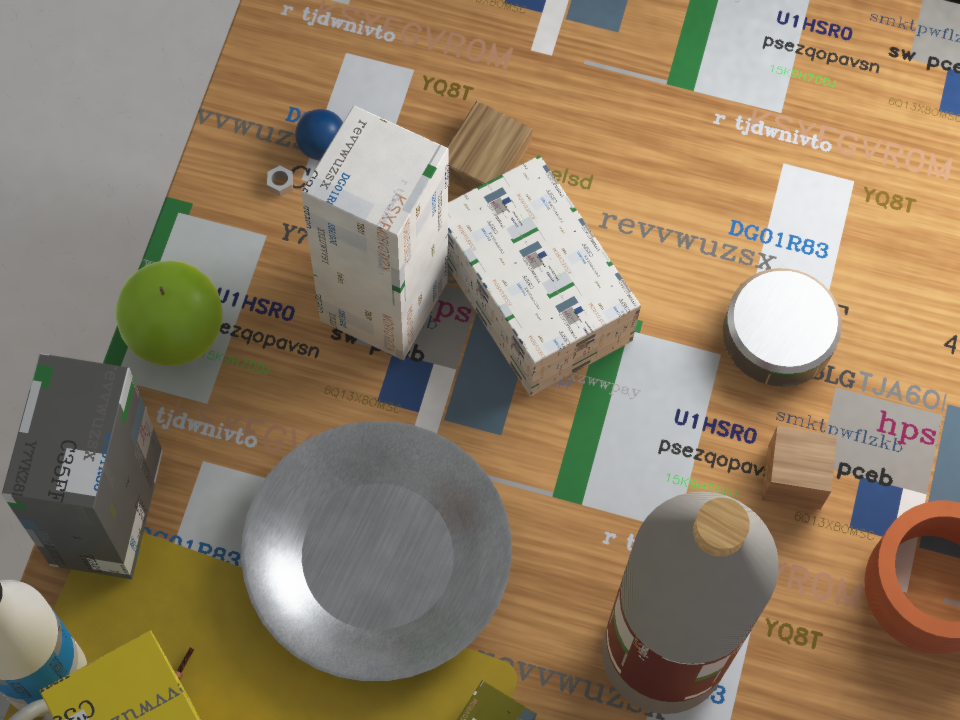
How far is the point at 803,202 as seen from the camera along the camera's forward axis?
1514 millimetres

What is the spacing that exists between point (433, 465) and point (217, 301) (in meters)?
0.198

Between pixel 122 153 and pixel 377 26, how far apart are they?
0.897m

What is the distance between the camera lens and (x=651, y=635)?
119.4 cm

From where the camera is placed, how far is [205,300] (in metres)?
1.408

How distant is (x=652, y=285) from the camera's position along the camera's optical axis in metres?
1.485

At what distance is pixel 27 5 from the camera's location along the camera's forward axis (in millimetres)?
2465

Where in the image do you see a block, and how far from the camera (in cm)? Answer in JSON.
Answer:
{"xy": [486, 147], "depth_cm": 149.8}

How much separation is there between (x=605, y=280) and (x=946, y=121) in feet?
1.101

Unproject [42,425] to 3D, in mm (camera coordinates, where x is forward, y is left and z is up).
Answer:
(1255, 282, -42)

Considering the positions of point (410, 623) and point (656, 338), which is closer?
point (410, 623)

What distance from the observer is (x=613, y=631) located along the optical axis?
50.85 inches

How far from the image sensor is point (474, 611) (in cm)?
136.8

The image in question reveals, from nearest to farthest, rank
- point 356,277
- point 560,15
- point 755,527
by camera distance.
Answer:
point 755,527 < point 356,277 < point 560,15

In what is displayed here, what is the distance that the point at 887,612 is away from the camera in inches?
53.64

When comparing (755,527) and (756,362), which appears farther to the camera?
(756,362)

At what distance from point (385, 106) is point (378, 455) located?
0.973ft

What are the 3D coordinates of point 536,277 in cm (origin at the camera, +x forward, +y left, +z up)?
(141.1, -4.1, 6.0)

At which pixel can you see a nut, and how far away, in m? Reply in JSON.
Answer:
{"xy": [276, 174], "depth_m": 1.508}
